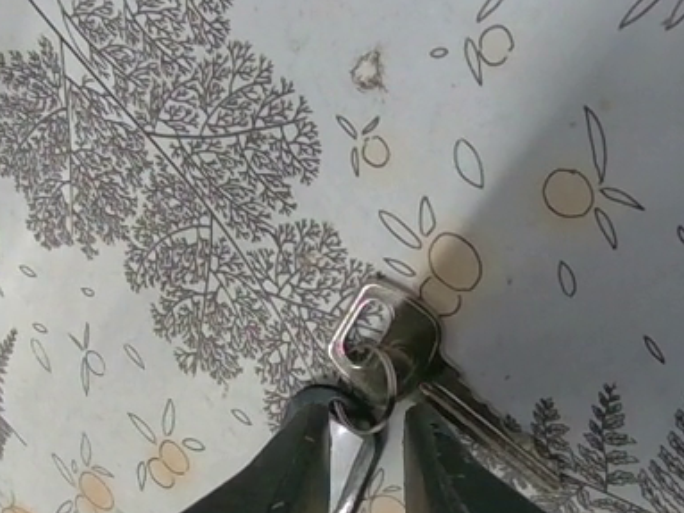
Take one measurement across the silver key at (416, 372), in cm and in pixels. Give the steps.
Real size ≈ 4.7 cm
Edges: (350, 306), (522, 478)
Apparent size = √((522 - 350)² + (478 - 306)²) = 243 px
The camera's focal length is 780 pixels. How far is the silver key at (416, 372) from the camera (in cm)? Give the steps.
Depth = focal length × real size / apparent size = 780 × 4.7 / 243 = 15.1 cm
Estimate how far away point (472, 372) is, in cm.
14.6
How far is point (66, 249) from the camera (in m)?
0.189
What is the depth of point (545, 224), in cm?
13.0
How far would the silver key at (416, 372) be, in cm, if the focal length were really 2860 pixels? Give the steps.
Depth = focal length × real size / apparent size = 2860 × 4.7 / 243 = 55.3 cm
